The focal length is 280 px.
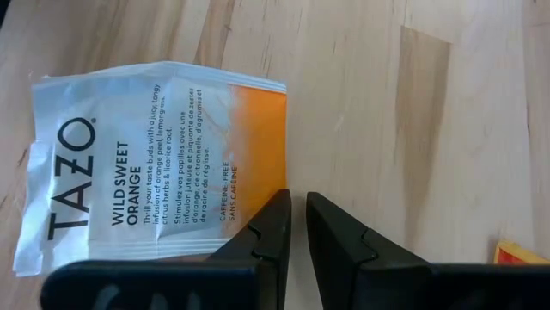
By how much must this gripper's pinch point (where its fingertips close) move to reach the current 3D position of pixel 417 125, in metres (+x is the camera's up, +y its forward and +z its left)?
(0.032, 0.006, -0.048)

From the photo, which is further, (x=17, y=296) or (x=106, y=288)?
(x=17, y=296)

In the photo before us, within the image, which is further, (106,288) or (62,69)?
(62,69)

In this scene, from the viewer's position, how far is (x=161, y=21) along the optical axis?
97 mm

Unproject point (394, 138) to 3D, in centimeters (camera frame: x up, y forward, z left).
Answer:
(0.7, 10.7, -4.5)

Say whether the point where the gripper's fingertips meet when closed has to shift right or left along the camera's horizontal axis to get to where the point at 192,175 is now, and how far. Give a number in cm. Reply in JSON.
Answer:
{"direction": "left", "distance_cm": 3.7}

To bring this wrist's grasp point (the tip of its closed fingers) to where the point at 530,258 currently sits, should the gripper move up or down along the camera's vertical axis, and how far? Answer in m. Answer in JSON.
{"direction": "down", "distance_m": 0.021}

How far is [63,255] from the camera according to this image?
79mm

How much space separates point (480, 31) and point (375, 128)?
79 mm

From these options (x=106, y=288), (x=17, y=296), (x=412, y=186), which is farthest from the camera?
(x=412, y=186)

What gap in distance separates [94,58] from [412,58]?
123mm

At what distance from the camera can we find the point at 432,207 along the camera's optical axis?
4.15 inches

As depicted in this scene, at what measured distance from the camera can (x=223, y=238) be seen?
0.300 feet

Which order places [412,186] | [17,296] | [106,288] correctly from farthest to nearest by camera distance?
[412,186] > [17,296] > [106,288]

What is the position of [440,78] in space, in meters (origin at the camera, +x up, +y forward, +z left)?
(0.035, 0.122, -0.072)

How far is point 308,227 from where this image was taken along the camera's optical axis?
0.102 m

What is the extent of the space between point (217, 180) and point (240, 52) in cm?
4.7

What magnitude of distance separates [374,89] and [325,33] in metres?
0.030

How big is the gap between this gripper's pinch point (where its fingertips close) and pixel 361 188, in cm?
2.3

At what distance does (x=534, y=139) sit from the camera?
0.127 meters

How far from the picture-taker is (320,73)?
10.8cm

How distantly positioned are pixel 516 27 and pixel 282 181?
5.59 inches

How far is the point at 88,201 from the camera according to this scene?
8.1cm

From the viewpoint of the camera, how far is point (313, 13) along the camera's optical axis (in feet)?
0.366

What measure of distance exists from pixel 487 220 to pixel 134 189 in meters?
0.130

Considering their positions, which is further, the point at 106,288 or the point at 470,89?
the point at 470,89

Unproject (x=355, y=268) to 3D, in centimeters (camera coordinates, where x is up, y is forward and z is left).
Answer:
(-2.4, 6.0, -1.7)
